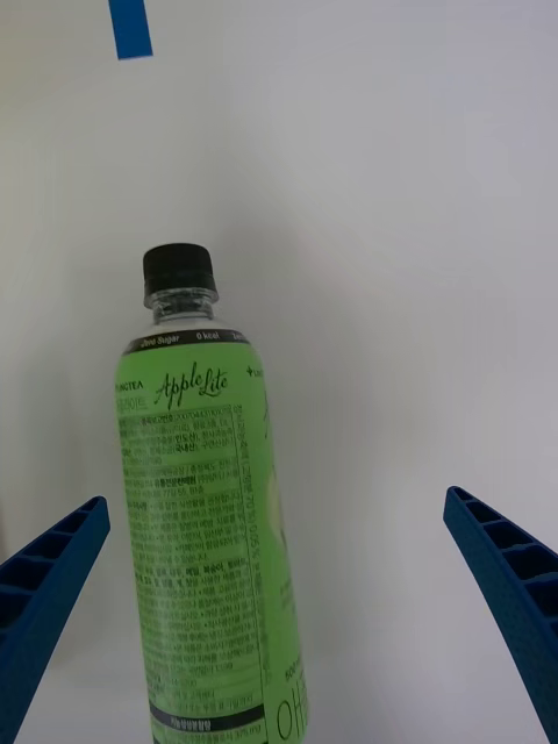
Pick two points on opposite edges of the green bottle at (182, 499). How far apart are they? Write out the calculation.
Physical size ≈ 6.0 cm
Edges: (126, 506), (278, 488)
Size in the image = √((278 − 126)² + (506 − 488)²) = 153 px
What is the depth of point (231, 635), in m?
0.161
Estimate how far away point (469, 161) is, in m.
0.252
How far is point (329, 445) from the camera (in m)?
0.233
